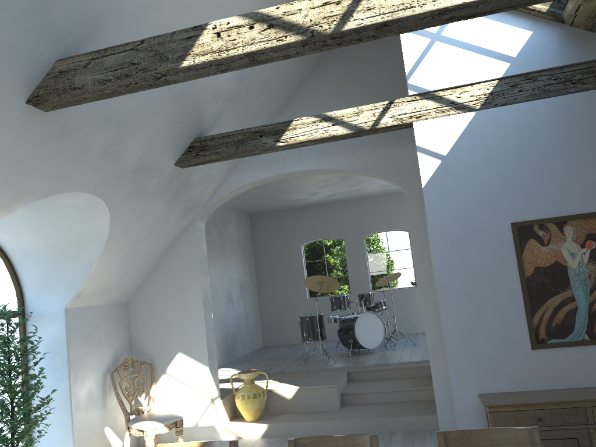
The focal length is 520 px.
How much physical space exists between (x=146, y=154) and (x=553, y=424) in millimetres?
3967

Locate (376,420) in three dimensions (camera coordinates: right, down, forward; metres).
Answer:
(0.91, 2.26, 5.93)

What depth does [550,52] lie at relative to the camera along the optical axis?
437 centimetres

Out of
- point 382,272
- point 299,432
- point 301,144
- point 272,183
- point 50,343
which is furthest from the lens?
point 382,272

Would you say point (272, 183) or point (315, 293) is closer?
point (272, 183)

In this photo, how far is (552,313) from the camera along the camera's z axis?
419cm

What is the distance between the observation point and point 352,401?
22.1 ft

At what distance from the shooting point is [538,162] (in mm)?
4321

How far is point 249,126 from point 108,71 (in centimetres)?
283

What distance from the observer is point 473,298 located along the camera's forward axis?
4349 millimetres

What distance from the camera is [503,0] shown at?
2.64 m

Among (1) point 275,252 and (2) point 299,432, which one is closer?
(2) point 299,432

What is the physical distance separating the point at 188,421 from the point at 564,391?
164 inches

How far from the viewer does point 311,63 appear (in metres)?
6.02

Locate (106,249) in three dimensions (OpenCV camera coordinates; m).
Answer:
(-1.95, 0.27, 5.24)

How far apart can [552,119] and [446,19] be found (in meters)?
2.05

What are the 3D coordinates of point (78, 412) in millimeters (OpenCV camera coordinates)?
(-2283, 1968, 5363)

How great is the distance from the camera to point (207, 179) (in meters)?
5.95

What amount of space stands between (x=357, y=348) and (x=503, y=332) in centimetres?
474

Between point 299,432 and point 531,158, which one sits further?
point 299,432

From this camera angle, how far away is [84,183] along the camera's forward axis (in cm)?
424

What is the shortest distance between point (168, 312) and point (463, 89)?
4232 mm

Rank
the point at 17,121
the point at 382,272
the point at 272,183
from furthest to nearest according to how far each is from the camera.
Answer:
the point at 382,272 → the point at 272,183 → the point at 17,121
